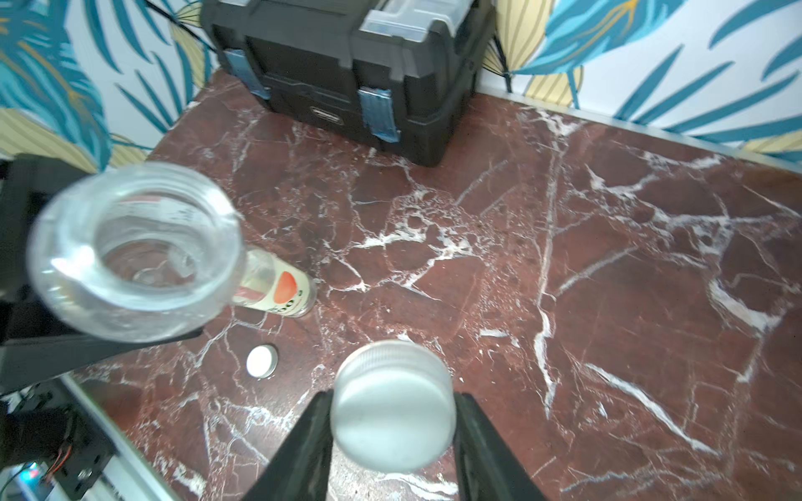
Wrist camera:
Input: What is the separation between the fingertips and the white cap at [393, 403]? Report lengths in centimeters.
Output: 1.1 cm
